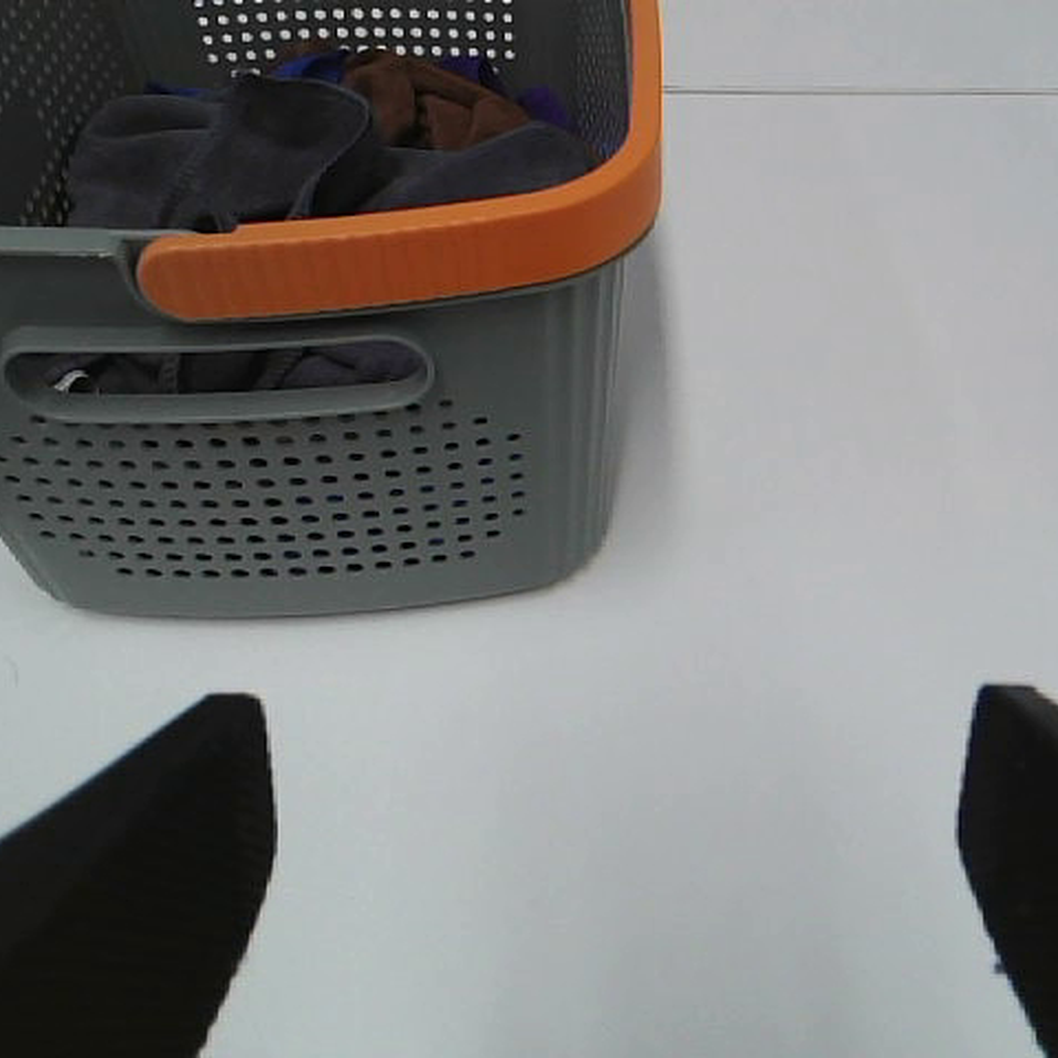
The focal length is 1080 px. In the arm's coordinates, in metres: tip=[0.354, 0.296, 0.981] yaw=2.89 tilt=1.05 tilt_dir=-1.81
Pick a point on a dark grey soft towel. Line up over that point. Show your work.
Dark grey soft towel: at (247, 144)
Spot straight below the gripper: below the image
Error right in the image ≈ -0.152 m
Error up in the image ≈ 0.345 m
Image right, in the arm's axes = (cos(yaw), sin(yaw)) = (cos(2.89), sin(2.89)) = (-0.969, 0.249)
Image up, in the arm's axes = (-sin(yaw), cos(yaw)) = (-0.249, -0.969)
Move = error right × image right + error up × image up = -0.152 × (-0.969, 0.249) + 0.345 × (-0.249, -0.969) = (0.061, -0.372) m
Goal = tip + move = (0.354, 0.296) + (0.061, -0.372) = (0.415, -0.076) m
Length of the move = √(0.061² + (-0.372)²) = 0.377 m
Lined up to begin with (within 0.02 m)? 0.377 ≥ 0.02, so no
